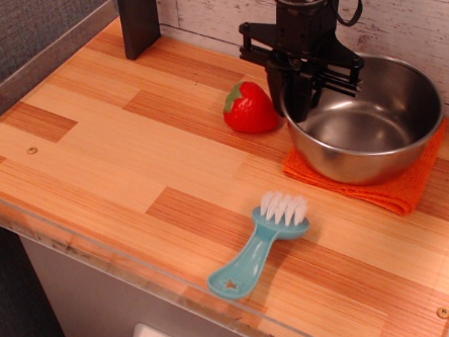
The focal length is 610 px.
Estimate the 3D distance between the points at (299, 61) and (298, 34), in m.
0.036
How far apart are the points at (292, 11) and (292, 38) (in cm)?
2.2
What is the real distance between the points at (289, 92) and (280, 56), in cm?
4.1
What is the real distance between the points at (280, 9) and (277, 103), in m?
0.085
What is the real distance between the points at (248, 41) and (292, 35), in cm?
5.2
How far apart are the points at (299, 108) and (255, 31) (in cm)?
6.9
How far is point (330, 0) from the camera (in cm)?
44.2
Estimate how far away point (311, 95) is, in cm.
46.6
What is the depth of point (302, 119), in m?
0.491
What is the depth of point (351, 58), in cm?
44.5
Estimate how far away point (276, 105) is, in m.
0.496
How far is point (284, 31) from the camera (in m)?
0.444
